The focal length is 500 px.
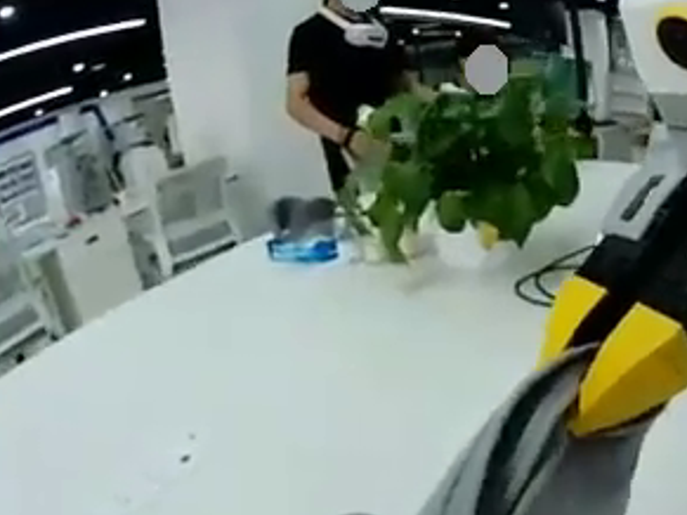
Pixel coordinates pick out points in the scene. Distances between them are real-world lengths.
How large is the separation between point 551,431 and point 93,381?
70.2 centimetres

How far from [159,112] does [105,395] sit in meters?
6.12

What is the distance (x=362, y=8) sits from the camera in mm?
1653

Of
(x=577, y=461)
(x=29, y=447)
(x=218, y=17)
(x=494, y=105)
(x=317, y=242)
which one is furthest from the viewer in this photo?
(x=218, y=17)

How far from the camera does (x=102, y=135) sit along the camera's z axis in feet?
18.89

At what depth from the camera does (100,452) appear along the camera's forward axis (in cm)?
48.8

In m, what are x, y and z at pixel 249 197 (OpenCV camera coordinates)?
(-0.604, -0.395, 3.150)

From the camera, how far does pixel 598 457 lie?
0.14 meters

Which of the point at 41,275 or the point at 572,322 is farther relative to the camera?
the point at 41,275

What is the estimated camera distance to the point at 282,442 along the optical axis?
446 mm

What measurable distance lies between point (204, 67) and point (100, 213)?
1.27 m

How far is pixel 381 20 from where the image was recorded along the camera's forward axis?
1.70 meters

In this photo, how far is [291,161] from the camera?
10.218ft

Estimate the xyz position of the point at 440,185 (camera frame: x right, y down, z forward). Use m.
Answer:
(0.131, -0.103, 0.689)

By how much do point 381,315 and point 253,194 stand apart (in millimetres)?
2609

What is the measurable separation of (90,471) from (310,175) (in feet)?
8.94

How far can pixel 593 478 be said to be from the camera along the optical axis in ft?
0.47

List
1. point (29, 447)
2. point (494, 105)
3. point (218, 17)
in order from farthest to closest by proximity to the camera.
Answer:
point (218, 17) → point (494, 105) → point (29, 447)

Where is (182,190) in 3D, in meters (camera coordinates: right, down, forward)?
(-0.883, -0.395, 2.650)

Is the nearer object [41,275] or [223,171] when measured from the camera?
[41,275]

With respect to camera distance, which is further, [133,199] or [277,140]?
[277,140]

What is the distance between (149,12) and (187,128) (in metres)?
2.09

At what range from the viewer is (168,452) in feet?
1.53
